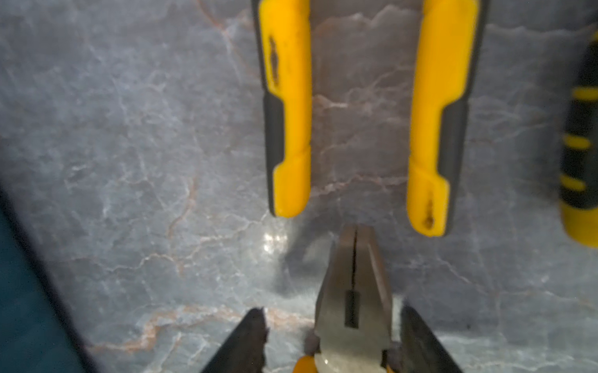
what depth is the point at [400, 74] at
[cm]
6.8 centimeters
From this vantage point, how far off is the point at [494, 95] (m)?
0.062 meters
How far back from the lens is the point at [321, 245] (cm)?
9.4 centimeters
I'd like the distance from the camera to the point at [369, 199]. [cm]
8.3 centimeters
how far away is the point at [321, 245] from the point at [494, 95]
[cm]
6.7 centimeters
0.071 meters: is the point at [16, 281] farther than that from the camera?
yes
